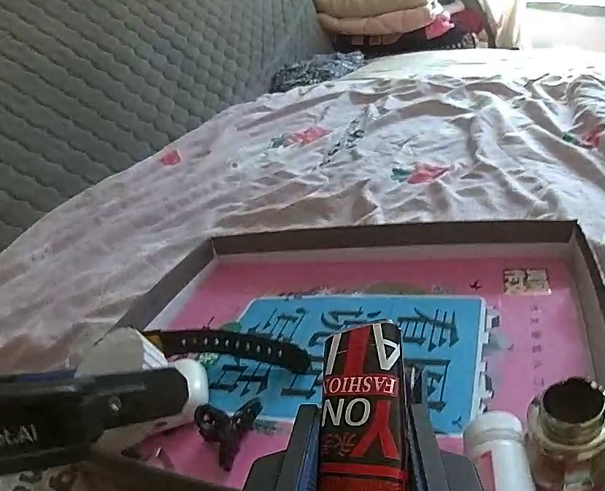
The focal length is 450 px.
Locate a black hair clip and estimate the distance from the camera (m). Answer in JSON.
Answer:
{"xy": [224, 423], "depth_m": 0.206}

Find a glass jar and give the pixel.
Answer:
[576,437]

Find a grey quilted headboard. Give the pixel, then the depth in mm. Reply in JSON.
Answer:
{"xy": [46, 58], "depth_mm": 747}

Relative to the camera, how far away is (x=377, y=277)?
0.322m

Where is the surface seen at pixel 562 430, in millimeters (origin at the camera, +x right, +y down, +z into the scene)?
(92, 64, 131)

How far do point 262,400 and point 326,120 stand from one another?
620 millimetres

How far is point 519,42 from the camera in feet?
6.915

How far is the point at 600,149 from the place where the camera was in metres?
0.452

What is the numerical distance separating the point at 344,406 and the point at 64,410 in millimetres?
72

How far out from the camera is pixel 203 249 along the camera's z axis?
387 mm

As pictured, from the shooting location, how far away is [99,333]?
0.349 m

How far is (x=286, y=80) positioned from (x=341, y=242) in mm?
1178

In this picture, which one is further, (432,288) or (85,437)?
(432,288)

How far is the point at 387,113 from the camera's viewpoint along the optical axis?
2.264 feet

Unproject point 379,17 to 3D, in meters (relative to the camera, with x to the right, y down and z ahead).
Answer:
(0.288, -0.970, 1.715)

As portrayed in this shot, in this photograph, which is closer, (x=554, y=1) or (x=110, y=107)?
(x=110, y=107)

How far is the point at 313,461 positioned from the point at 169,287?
0.278 metres

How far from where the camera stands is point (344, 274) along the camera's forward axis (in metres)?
0.336

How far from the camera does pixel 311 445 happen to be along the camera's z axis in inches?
3.80

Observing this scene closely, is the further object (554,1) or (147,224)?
(554,1)
